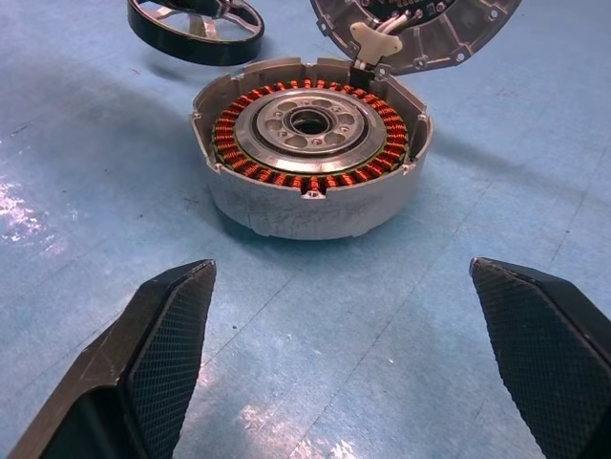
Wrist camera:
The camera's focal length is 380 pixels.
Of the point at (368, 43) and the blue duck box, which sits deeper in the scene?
Not in the image

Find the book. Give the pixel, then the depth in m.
Not in frame

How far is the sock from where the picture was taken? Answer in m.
Can't see any sock

